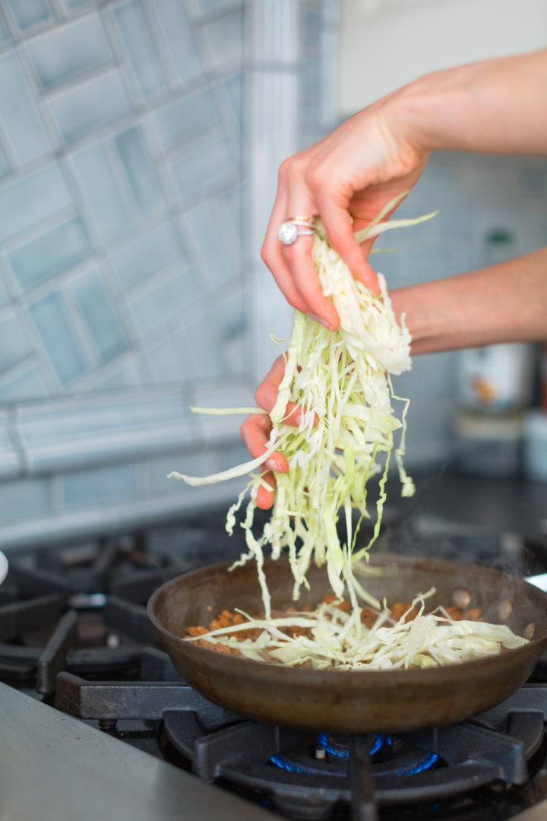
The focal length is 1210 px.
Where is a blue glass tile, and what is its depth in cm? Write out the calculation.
Location: (100, 191)
Edges: (84, 149), (115, 236)
Size in pixels = √((115 - 84)² + (236 - 149)²) = 92 px
Actual size ≈ 8.0 cm
Distance = focal length × actual size / size in pixels = 1210 × 8.0 / 92 = 105.2 cm
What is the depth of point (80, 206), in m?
1.037
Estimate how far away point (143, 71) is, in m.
1.069
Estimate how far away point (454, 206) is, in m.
1.399
